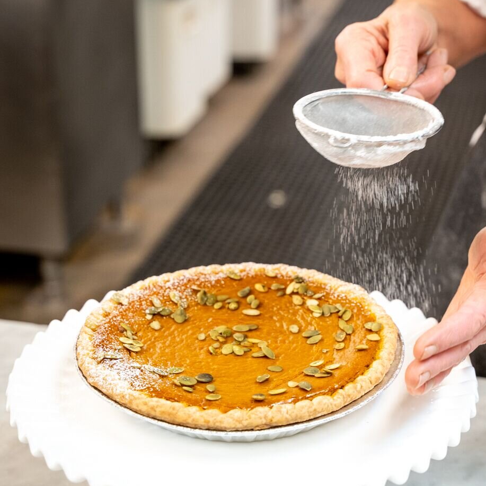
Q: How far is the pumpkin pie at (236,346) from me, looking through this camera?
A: I'd estimate 40.9 inches.
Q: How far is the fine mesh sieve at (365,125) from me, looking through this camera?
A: I'd estimate 44.0 inches.
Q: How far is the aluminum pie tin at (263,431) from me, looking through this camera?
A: I'd estimate 37.2 inches.
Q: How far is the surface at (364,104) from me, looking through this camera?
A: I'd estimate 44.2 inches.
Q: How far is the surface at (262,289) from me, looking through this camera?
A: I'd estimate 44.2 inches.
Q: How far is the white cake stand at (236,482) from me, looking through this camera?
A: I'd estimate 36.4 inches.
